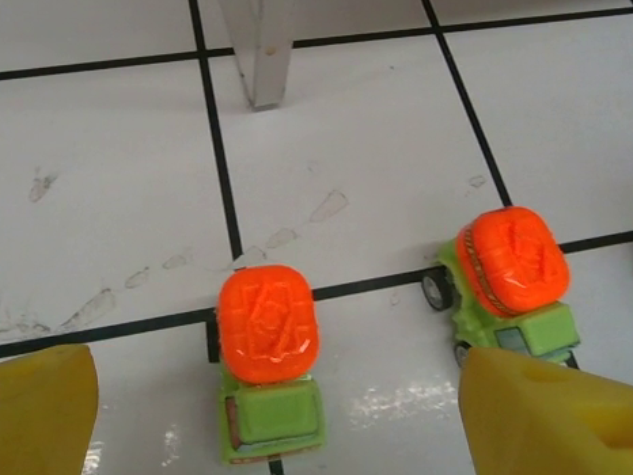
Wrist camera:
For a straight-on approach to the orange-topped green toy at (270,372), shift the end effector 0.1 centimetres left and 3.0 centimetres down.
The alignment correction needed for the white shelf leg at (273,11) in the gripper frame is 0.1 centimetres left and 4.6 centimetres up.
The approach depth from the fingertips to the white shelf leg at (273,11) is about 9.1 centimetres.
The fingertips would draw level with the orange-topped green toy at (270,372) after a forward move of 2.8 centimetres.
